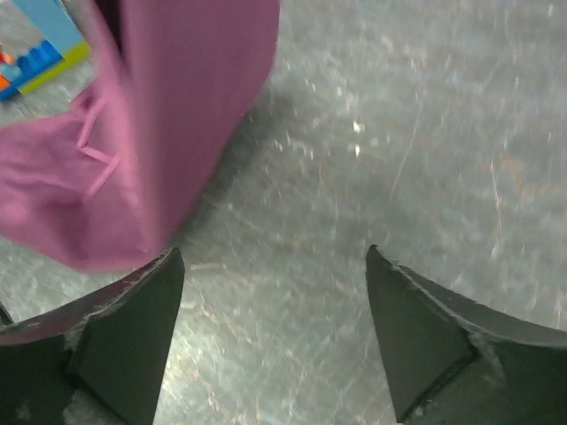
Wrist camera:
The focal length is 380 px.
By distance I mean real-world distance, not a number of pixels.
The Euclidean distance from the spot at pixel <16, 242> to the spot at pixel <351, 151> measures 0.316 m.
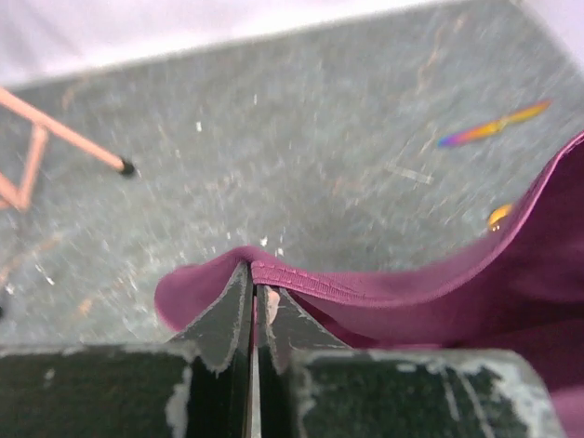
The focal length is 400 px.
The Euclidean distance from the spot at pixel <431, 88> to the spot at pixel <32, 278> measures 0.636 m.
